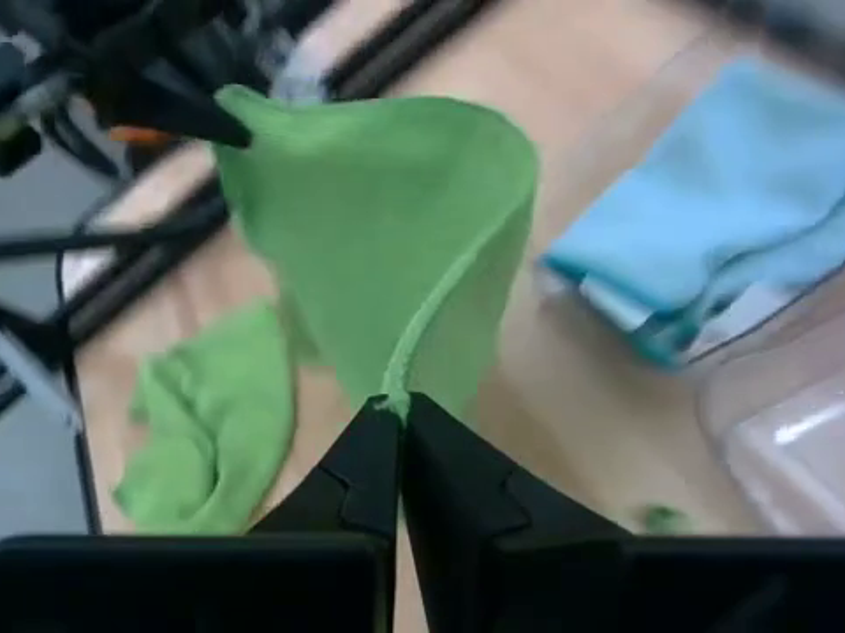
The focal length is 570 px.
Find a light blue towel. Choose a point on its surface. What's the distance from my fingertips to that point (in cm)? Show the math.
Where the fingertips would meet: pixel (394, 416), depth ≈ 10.9 cm
Light blue towel: pixel (756, 199), depth ≈ 34.0 cm
Ahead = object depth - fingertip depth = 34.0 - 10.9 = 23.1 cm
Right of the fingertips ≈ 24.1 cm
Down from the fingertips ≈ -9.1 cm
Straight-line distance = √(ahead² + right² + down²) = √(23.1² + 24.1² + (-9.1)²) = 34.6 cm
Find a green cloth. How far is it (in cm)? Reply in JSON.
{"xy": [213, 401], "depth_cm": 52.6}
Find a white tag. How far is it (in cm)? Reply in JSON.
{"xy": [44, 387], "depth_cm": 63.9}
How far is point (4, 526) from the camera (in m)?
1.979
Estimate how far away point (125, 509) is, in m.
0.545
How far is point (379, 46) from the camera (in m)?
0.625
